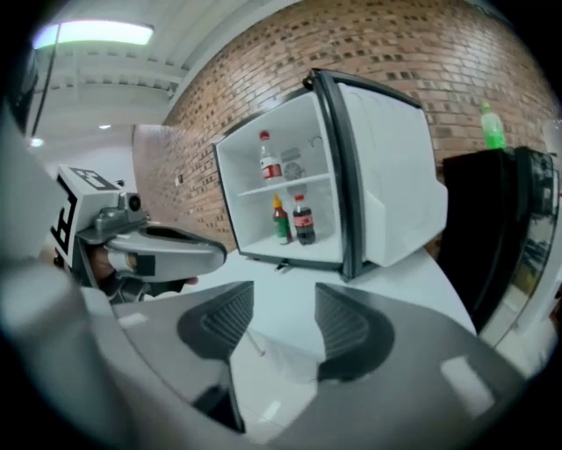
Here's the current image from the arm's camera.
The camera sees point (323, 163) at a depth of 0.454 metres.
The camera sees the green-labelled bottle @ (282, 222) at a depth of 0.445 metres.
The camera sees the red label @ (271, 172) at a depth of 0.392 metres.
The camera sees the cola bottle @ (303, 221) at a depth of 0.396 metres.
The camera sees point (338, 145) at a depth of 0.213 metres.
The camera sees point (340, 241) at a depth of 0.299 metres.
